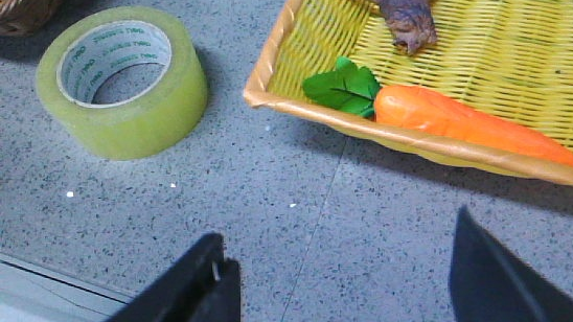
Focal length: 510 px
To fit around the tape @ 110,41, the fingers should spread 10.4cm.
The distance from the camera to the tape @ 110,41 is 40.2cm.
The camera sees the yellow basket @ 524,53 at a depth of 40.7cm.
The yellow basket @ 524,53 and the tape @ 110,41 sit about 32.4cm from each other.
